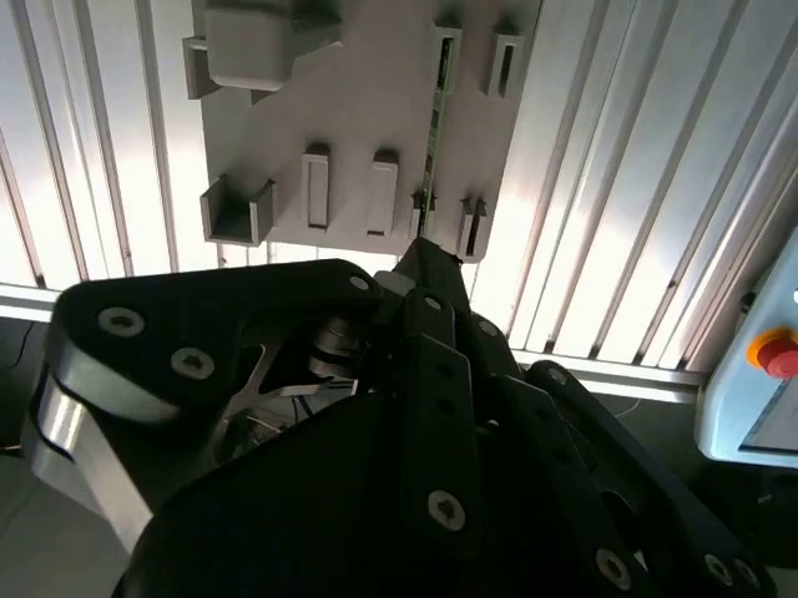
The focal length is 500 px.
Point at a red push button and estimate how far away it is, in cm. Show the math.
Location: (777, 355)
Endpoints: (777, 339), (777, 376)
Span in pixels = 376 - 339 = 37 px
Real span: about 2.7 cm
Depth = focal length * real span / span in pixels = 500 * 2.7 / 37 = 36.5 cm
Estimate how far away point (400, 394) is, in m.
0.09
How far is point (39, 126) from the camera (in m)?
0.34
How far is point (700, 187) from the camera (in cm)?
34.5
